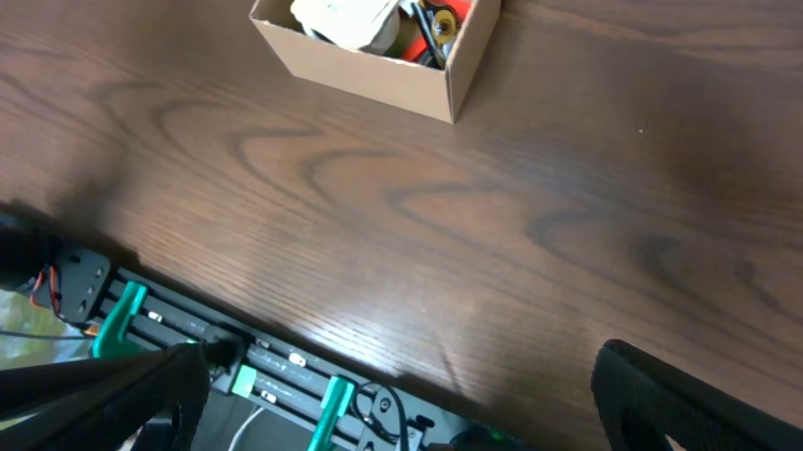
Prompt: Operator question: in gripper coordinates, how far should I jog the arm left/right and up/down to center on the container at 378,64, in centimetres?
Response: It's 1.9 centimetres left and 5.1 centimetres up in the gripper's frame.

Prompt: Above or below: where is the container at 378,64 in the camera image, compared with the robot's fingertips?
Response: In the camera image, the container at 378,64 is above the robot's fingertips.

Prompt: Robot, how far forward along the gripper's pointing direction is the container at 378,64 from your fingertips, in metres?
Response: Roughly 0.302 metres ahead of the tips.

